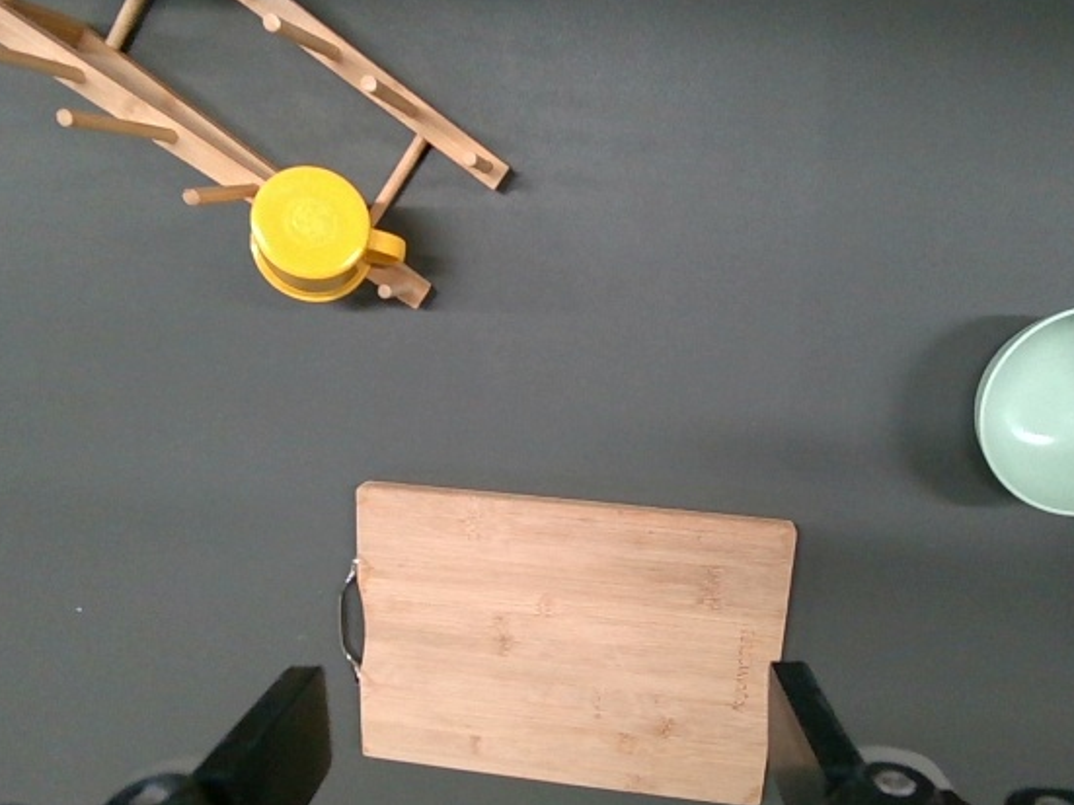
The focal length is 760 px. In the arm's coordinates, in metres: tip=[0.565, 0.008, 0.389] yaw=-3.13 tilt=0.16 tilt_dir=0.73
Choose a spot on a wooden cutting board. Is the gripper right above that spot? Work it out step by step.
Wooden cutting board: at (560, 642)
Going straight down, the gripper lands at: (650, 407)
Error right in the picture ≈ -0.070 m
Error up in the picture ≈ -0.181 m
Picture right, in the arm's axes = (cos(yaw), sin(yaw)) = (cos(-3.13), sin(-3.13)) = (-1.000, -0.012)
Picture up, in the arm's axes = (-sin(yaw), cos(yaw)) = (0.012, -1.000)
Move = error right × picture right + error up × picture up = -0.070 × (-1.000, -0.012) + (-0.181) × (0.012, -1.000) = (0.068, 0.182) m
Target = tip + move = (0.565, 0.008) + (0.068, 0.182) = (0.633, 0.190) m
Distance to move = √(0.068² + 0.182²) = 0.194 m
Lined up (within 0.02 m)? 0.194 ≥ 0.02, so no
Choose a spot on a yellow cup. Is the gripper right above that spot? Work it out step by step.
Yellow cup: at (316, 242)
Going straight down, the gripper lands at: (650, 407)
Error right in the picture ≈ -0.189 m
Error up in the picture ≈ 0.116 m
Picture right, in the arm's axes = (cos(yaw), sin(yaw)) = (cos(-3.13), sin(-3.13)) = (-1.000, -0.012)
Picture up, in the arm's axes = (-sin(yaw), cos(yaw)) = (0.012, -1.000)
Move = error right × picture right + error up × picture up = -0.189 × (-1.000, -0.012) + 0.116 × (0.012, -1.000) = (0.190, -0.114) m
Target = tip + move = (0.565, 0.008) + (0.190, -0.114) = (0.755, -0.106) m
Distance to move = √(0.190² + (-0.114)²) = 0.222 m
Lined up (within 0.02 m)? 0.222 ≥ 0.02, so no
